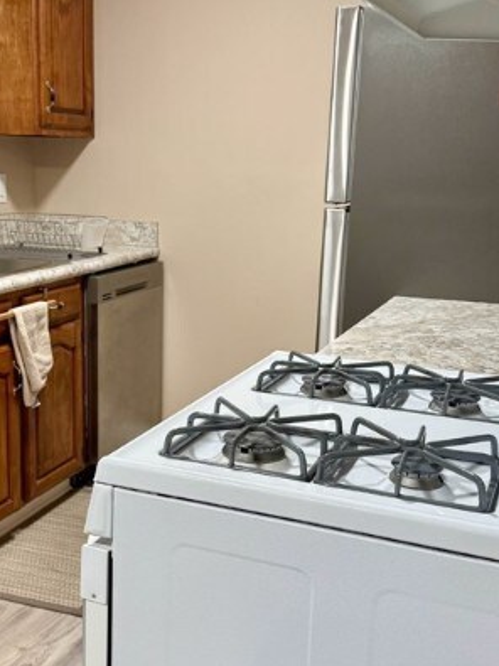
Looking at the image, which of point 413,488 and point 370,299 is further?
point 370,299

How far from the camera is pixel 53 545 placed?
121 inches

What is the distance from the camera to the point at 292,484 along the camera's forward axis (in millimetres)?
1097

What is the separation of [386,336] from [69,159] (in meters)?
2.37

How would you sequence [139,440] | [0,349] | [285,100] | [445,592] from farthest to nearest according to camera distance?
1. [285,100]
2. [0,349]
3. [139,440]
4. [445,592]

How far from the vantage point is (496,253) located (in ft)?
9.35

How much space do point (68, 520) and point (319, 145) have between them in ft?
5.92

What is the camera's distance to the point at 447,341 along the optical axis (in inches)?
84.2

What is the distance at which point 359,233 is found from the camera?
3.00m

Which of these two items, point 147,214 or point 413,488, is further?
point 147,214

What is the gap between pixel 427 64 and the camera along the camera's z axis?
9.33 ft

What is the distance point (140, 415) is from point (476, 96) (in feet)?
6.46

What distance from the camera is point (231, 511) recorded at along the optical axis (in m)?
1.10

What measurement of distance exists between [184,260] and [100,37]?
1.06 metres

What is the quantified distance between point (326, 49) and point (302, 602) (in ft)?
9.71

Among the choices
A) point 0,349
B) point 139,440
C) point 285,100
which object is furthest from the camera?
point 285,100

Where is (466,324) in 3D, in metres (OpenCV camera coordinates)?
(0.56, -0.02, 2.39)

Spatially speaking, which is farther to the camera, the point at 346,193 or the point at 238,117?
the point at 238,117

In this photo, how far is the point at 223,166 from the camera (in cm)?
386

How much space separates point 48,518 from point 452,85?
2076 mm

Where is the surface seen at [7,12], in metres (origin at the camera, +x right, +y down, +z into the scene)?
(-0.97, -1.29, 3.55)

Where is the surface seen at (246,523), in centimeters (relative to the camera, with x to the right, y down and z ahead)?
(0, 23, 109)

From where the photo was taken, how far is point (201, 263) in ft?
13.0
